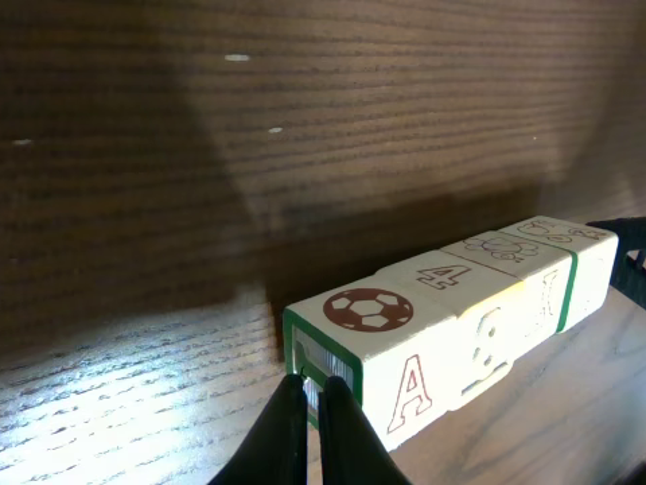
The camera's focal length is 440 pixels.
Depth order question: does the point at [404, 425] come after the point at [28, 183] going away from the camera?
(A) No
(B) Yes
B
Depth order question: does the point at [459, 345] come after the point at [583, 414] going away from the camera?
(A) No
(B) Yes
A
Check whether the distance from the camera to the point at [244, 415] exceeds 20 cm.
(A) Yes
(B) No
B
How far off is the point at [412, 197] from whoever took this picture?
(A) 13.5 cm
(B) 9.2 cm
A
